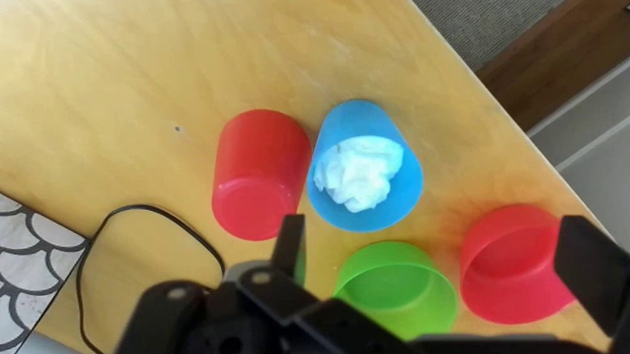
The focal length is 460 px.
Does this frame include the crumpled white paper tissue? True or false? True
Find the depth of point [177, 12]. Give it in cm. About 32.9 centimeters.
